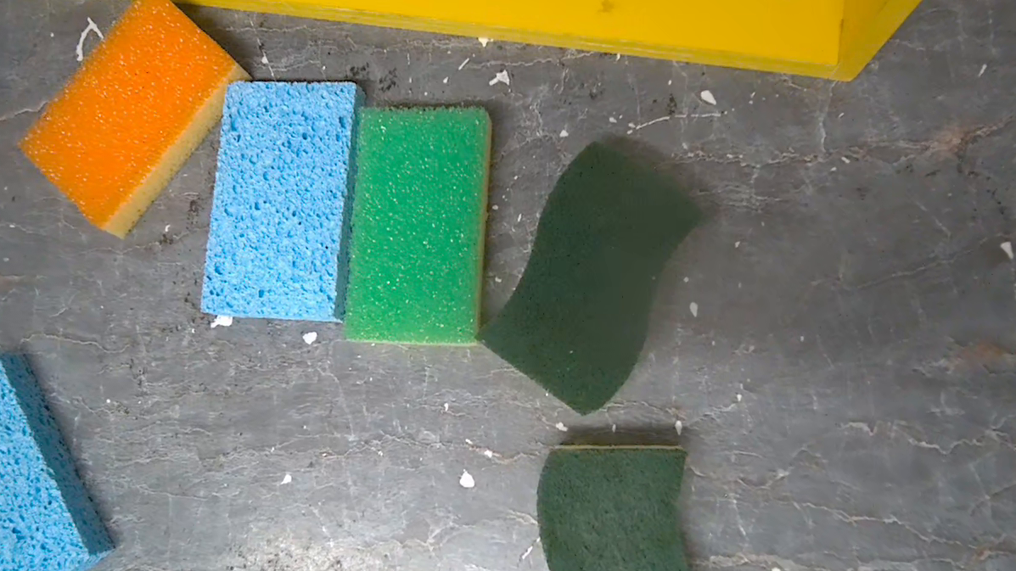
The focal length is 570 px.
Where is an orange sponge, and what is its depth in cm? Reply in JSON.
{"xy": [131, 106], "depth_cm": 31.4}
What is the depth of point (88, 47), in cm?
34.2
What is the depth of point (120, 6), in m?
0.342
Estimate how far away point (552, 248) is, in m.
0.277
